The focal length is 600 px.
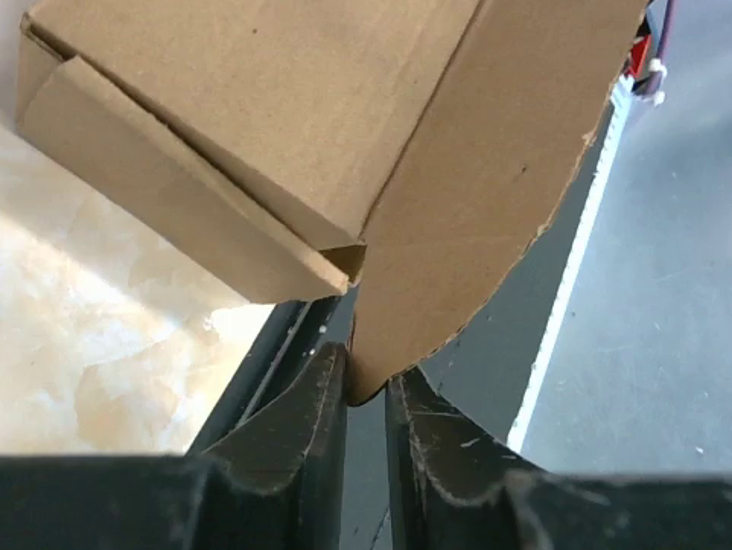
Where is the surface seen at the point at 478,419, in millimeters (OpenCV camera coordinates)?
(51, 65, 268)

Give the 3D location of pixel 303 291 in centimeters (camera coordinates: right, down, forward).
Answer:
(-1.9, 0.5, 17.8)

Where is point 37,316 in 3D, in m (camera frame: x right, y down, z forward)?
(-0.090, 0.011, 0.161)

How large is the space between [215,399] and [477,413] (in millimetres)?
127

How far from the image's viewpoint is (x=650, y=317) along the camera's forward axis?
0.392m

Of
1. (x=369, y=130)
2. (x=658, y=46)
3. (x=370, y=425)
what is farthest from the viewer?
(x=658, y=46)

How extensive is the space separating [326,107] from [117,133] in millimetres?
52

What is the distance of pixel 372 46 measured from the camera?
163mm

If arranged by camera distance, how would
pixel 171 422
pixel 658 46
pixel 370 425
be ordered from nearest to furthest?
1. pixel 171 422
2. pixel 370 425
3. pixel 658 46

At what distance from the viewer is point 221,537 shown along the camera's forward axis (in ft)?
0.137

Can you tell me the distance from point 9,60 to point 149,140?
0.197 feet

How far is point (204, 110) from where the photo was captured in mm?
140

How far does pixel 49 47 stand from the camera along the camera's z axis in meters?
0.132

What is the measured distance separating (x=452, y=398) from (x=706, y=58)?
0.446m

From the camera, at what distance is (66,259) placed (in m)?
0.167

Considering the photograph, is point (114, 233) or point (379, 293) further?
point (114, 233)

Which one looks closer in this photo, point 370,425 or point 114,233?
point 114,233

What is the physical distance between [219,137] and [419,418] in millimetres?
84

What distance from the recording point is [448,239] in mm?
129

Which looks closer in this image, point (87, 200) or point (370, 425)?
point (87, 200)

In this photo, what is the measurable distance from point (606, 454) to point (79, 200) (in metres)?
0.302

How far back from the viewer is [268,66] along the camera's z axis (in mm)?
149

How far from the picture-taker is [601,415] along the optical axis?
0.338m
